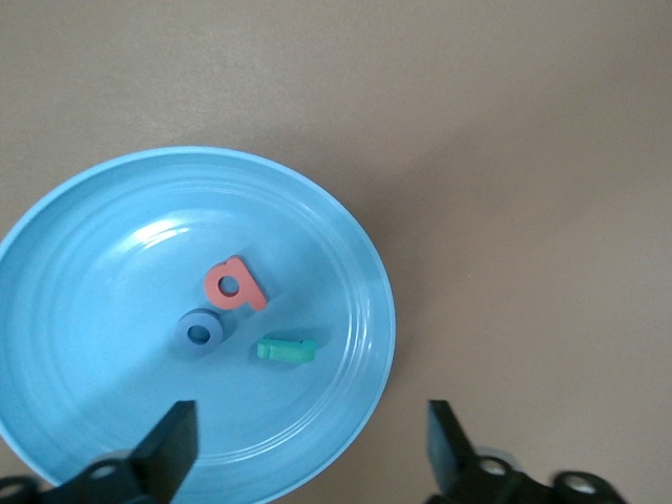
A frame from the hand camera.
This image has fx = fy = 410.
From the camera's point of view, which is nearer: point (362, 58) or point (313, 480)?
point (362, 58)
Has point (414, 227) got more than 50cm of space between it and the camera?
no
Can you tell if point (295, 454) is closer to the camera than point (19, 90)?
no
Distance of point (318, 363) from the lens?
23.4cm
Say the depth of point (85, 99).
19.0cm
